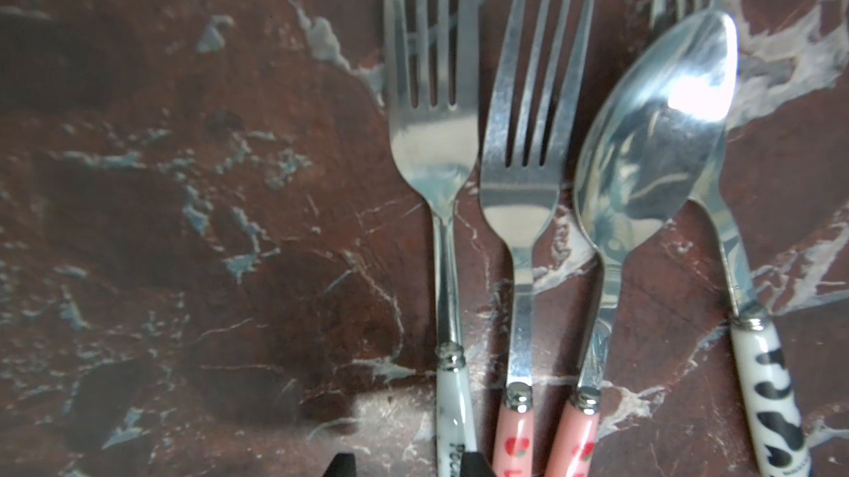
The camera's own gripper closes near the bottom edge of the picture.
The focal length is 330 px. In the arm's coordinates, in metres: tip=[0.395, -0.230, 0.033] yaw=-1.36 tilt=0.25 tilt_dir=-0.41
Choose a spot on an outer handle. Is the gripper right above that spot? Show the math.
Outer handle: pixel (575, 441)
Where the gripper would land: (401, 430)
Gap right in the image ≈ 0.055 m
Gap up in the image ≈ -0.002 m
Image right, in the arm's axes = (cos(yaw), sin(yaw)) = (cos(-1.36), sin(-1.36)) = (0.209, -0.978)
Image up, in the arm's axes = (-sin(yaw), cos(yaw)) = (0.978, 0.209)
Move = gap right · image right + gap up · image up = 0.055 · (0.209, -0.978) + (-0.002) · (0.978, 0.209) = (0.010, -0.054) m
Goal = tip + move = (0.395, -0.230) + (0.010, -0.054) = (0.405, -0.284) m
Distance to move = √(0.010² + (-0.054)²) = 0.055 m
Lined up (within 0.02 m)? 0.055 ≥ 0.02, so no
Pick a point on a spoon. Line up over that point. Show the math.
Spoon: pixel (656, 130)
Where the gripper would land: (401, 430)
Gap right in the image ≈ 0.061 m
Gap up in the image ≈ 0.085 m
Image right, in the arm's axes = (cos(yaw), sin(yaw)) = (cos(-1.36), sin(-1.36)) = (0.209, -0.978)
Image up, in the arm's axes = (-sin(yaw), cos(yaw)) = (0.978, 0.209)
Move = gap right · image right + gap up · image up = 0.061 · (0.209, -0.978) + 0.085 · (0.978, 0.209) = (0.096, -0.042) m
Goal = tip + move = (0.395, -0.230) + (0.096, -0.042) = (0.491, -0.272) m
Distance to move = √(0.096² + (-0.042)²) = 0.105 m
Lined up already (within 0.02 m)? 0.105 ≥ 0.02, so no
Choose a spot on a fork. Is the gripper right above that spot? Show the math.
Fork: pixel (431, 120)
Where the gripper would land: (401, 430)
Gap right in the image ≈ 0.008 m
Gap up in the image ≈ 0.088 m
Image right, in the arm's axes = (cos(yaw), sin(yaw)) = (cos(-1.36), sin(-1.36)) = (0.209, -0.978)
Image up, in the arm's axes = (-sin(yaw), cos(yaw)) = (0.978, 0.209)
Move = gap right · image right + gap up · image up = 0.008 · (0.209, -0.978) + 0.088 · (0.978, 0.209) = (0.088, 0.011) m
Goal = tip + move = (0.395, -0.230) + (0.088, 0.011) = (0.483, -0.219) m
Distance to move = √(0.088² + 0.011²) = 0.089 m
Lined up (within 0.02 m)? 0.089 ≥ 0.02, so no
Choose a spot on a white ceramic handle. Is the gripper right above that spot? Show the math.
White ceramic handle: pixel (782, 455)
Where the gripper would land: (401, 430)
Gap right in the image ≈ 0.138 m
Gap up in the image ≈ -0.016 m
Image right, in the arm's axes = (cos(yaw), sin(yaw)) = (cos(-1.36), sin(-1.36)) = (0.209, -0.978)
Image up, in the arm's axes = (-sin(yaw), cos(yaw)) = (0.978, 0.209)
Move = gap right · image right + gap up · image up = 0.138 · (0.209, -0.978) + (-0.016) · (0.978, 0.209) = (0.013, -0.138) m
Goal = tip + move = (0.395, -0.230) + (0.013, -0.138) = (0.408, -0.368) m
Distance to move = √(0.013² + (-0.138)²) = 0.139 m
Lined up (within 0.02 m)? 0.139 ≥ 0.02, so no
